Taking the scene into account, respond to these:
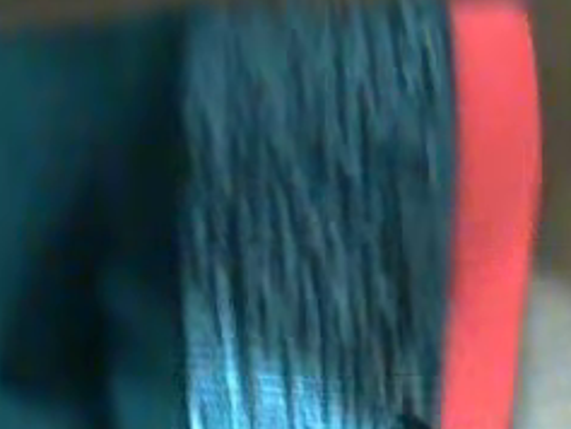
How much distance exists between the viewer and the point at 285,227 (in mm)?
130

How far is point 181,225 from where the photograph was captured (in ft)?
0.433

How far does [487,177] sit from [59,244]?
72 millimetres

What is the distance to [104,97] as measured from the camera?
12.9cm

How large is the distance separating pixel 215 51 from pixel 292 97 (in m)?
0.014

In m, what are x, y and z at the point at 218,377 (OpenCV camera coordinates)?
(-0.012, 0.028, 0.136)

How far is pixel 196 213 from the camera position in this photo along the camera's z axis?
0.131 meters

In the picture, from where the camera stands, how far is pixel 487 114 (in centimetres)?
12.5

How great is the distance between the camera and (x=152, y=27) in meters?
0.128

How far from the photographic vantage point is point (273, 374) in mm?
134

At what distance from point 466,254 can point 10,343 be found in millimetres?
79

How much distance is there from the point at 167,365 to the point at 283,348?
21 mm

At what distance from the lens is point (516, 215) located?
0.129 meters

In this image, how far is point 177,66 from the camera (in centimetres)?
12.7

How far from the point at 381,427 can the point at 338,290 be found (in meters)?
0.024

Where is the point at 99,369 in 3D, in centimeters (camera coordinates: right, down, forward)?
(-3.3, 2.8, 13.8)

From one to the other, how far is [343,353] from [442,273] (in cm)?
2.1

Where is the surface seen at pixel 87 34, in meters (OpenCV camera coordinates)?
(-0.034, -0.031, 0.130)
